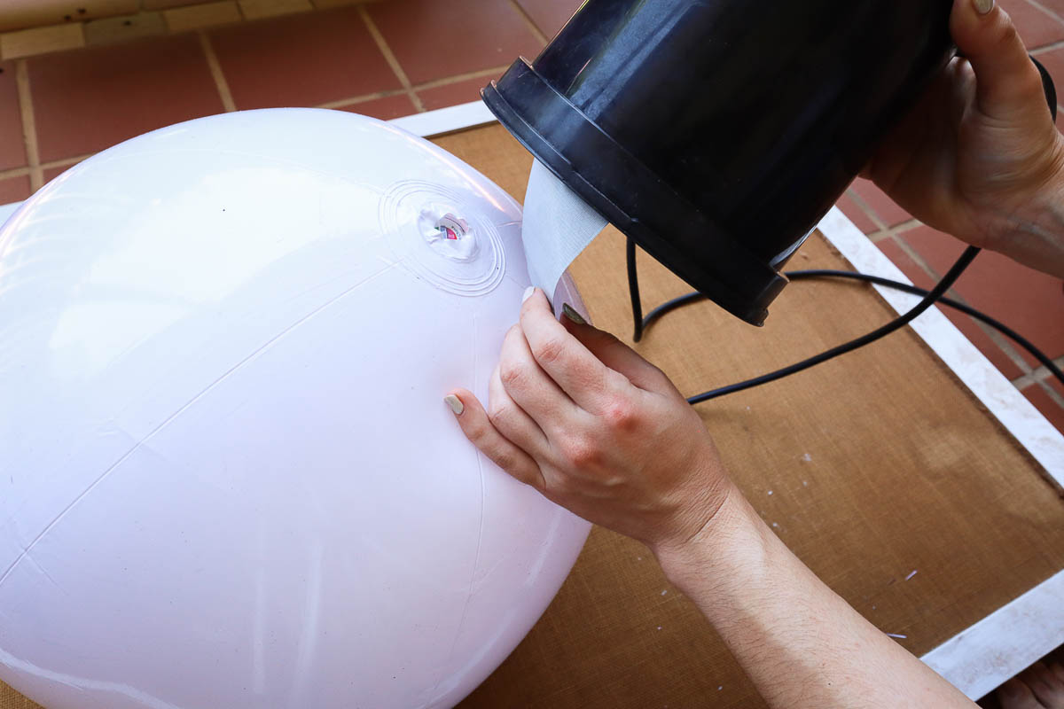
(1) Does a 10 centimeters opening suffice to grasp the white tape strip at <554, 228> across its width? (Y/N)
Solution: Y
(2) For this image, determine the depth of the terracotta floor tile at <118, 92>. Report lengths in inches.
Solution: 53.6
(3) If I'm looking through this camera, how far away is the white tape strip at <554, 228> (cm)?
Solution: 68.8
